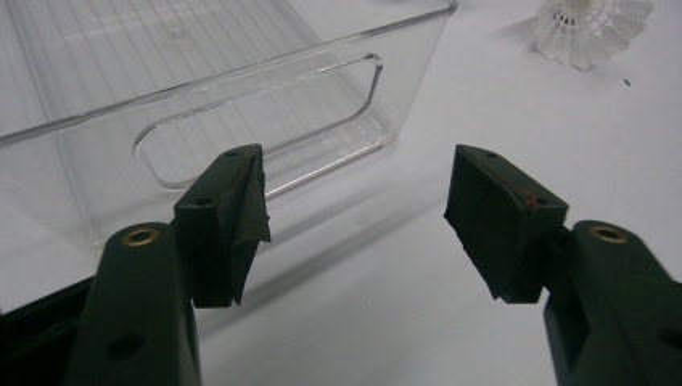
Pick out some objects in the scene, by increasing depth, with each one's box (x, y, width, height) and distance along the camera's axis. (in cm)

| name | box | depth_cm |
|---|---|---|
| clear plastic bin | [0, 0, 457, 294] | 8.1 |
| white shuttlecock | [537, 0, 116, 69] | 26.0 |

